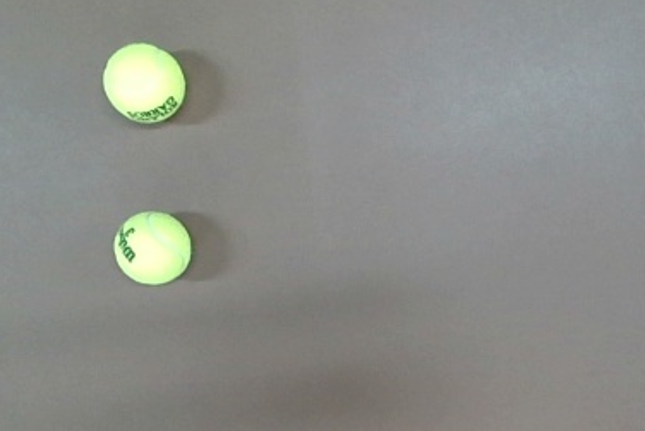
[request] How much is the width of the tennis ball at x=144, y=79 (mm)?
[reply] Around 67 millimetres, I'd say.
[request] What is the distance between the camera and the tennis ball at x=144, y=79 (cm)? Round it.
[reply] Approximately 57 centimetres.
